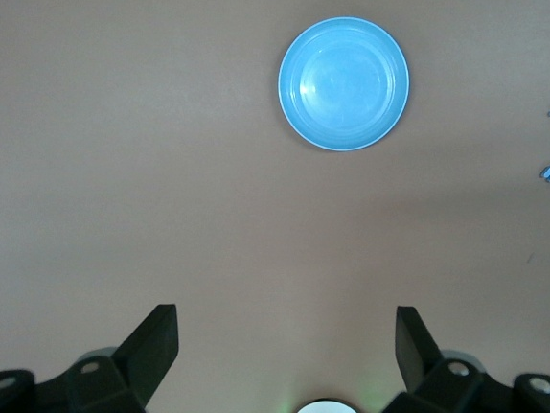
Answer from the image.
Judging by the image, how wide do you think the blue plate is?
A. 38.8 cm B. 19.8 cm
B
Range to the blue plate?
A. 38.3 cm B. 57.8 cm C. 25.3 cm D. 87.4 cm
B
